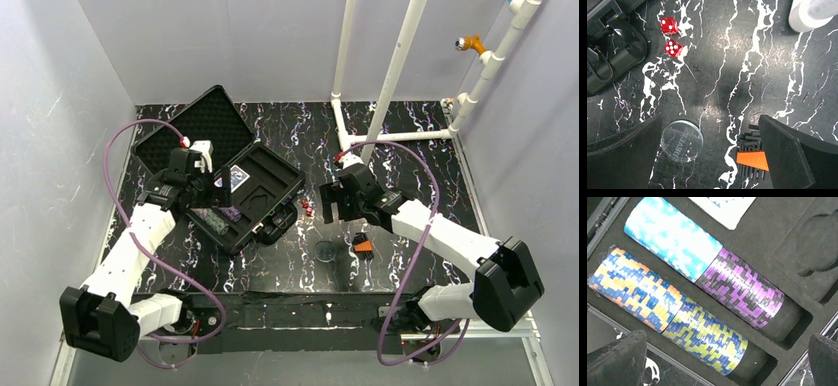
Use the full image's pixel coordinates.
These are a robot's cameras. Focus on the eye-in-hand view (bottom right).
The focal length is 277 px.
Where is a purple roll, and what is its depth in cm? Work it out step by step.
Position in the image: (740, 286)
Opposite edges: (709, 264), (775, 315)
Size in the image = √((775 - 709)² + (315 - 264)²) = 83 px
True size ≈ 6.7 cm
Distance from the camera = focal length · true size / size in the image = 277 · 6.7 / 83 = 22.4 cm
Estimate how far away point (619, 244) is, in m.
0.216
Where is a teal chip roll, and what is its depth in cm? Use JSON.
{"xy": [670, 235], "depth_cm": 20.9}
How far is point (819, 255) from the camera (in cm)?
26.0
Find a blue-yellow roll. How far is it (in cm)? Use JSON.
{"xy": [706, 336], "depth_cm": 22.4}
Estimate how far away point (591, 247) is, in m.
0.212
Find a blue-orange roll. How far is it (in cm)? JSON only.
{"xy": [635, 287], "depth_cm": 20.9}
